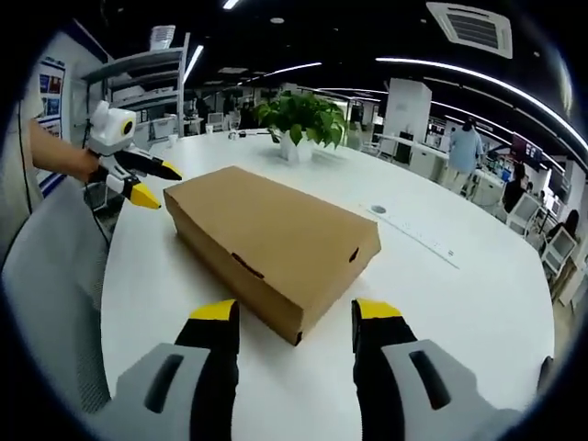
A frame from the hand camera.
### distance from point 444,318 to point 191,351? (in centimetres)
30.4 cm

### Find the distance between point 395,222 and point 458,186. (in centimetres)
243.7 cm

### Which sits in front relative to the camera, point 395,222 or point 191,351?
point 191,351

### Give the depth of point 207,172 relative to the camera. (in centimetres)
60.7 cm

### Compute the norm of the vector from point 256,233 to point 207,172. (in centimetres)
52.3 cm

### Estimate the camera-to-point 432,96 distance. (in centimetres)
398.7 cm

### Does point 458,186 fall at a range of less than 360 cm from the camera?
yes

